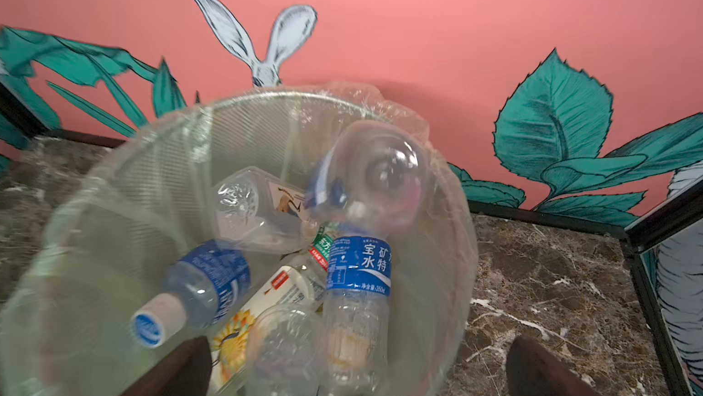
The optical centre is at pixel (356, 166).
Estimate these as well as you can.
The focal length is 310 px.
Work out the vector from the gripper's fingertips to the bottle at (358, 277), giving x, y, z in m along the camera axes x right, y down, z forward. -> (0.003, 0.031, 0.184)
